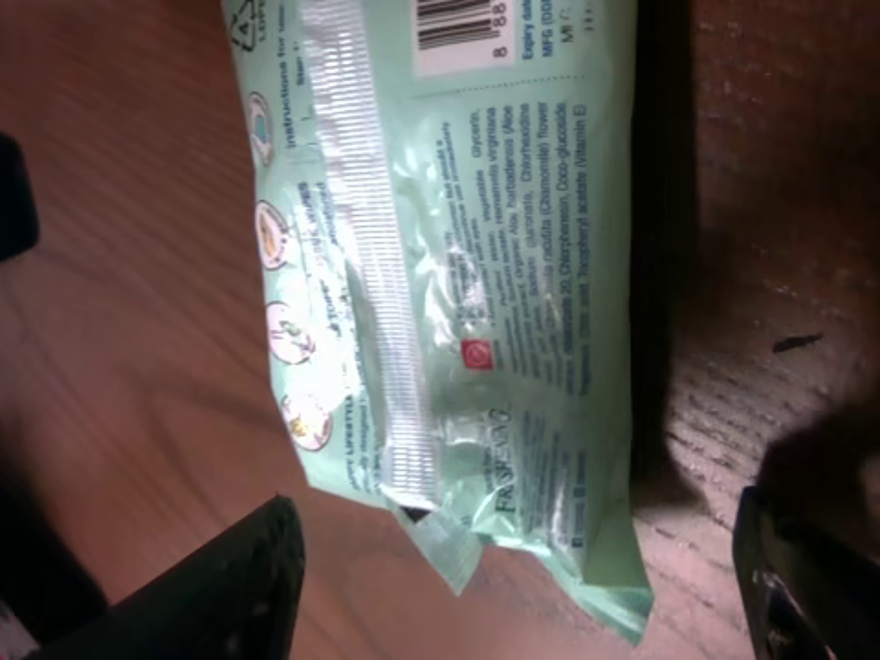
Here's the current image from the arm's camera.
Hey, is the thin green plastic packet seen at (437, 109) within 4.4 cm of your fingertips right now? No.
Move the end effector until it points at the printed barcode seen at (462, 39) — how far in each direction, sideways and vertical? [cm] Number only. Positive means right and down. (-0.6, -7.3)
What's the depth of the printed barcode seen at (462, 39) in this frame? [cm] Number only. 7.8
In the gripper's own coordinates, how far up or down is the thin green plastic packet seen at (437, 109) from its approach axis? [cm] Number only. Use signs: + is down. -6.4
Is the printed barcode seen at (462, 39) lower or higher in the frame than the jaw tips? Higher.
